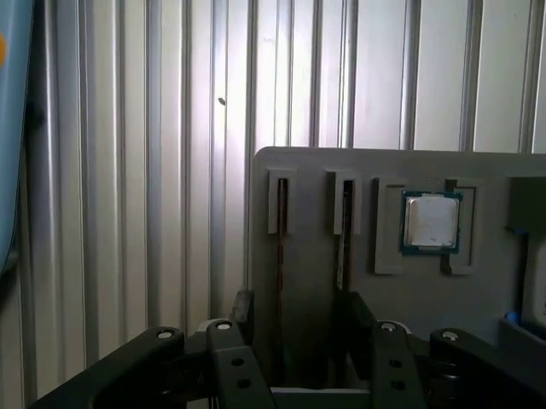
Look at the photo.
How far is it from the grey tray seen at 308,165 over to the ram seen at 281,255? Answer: 56 millimetres
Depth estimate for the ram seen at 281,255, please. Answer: 199 millimetres
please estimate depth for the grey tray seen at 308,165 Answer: 203 millimetres
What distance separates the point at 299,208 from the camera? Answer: 205 millimetres
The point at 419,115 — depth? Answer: 211 millimetres
